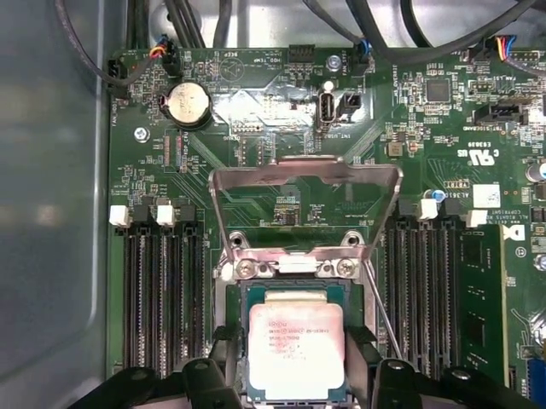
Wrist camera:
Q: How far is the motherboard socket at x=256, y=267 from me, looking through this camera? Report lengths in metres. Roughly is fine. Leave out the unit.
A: 0.16
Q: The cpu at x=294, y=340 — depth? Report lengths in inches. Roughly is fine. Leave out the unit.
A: 6
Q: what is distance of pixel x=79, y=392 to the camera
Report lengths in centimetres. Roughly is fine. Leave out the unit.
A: 14
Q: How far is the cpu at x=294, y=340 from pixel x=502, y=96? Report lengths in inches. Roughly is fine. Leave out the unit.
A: 6
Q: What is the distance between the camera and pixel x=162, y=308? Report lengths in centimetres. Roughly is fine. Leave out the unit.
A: 16
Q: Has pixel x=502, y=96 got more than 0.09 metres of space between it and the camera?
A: yep
